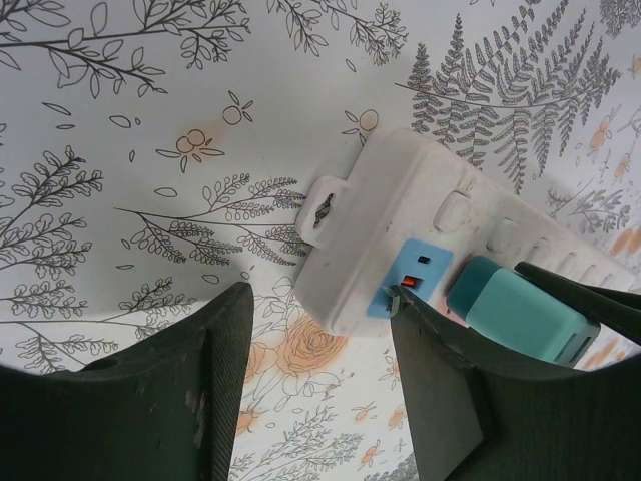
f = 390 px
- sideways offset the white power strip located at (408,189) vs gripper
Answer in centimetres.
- Right 2.9 cm.
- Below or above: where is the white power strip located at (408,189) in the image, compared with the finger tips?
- Above.
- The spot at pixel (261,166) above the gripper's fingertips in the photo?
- Yes.
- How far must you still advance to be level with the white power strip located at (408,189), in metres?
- 0.015 m.
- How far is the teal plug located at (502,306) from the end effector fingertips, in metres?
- 0.070 m.
